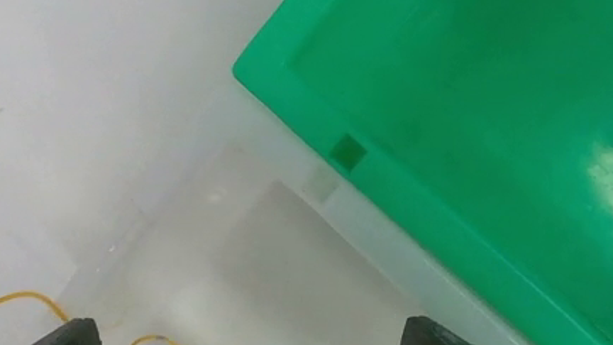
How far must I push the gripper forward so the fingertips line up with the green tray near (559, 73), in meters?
About 0.087 m.
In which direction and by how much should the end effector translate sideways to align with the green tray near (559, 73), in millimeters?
Right: 99 mm.
